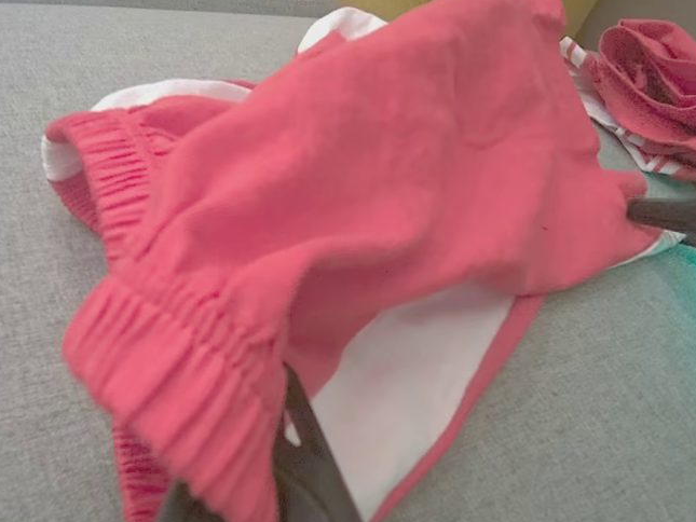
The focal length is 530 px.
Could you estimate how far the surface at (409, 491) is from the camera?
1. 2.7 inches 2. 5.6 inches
2. 5.6 inches
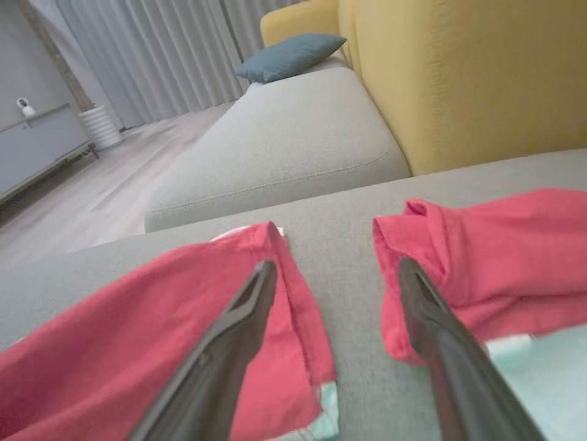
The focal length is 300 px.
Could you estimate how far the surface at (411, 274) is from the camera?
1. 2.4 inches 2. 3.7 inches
2. 3.7 inches
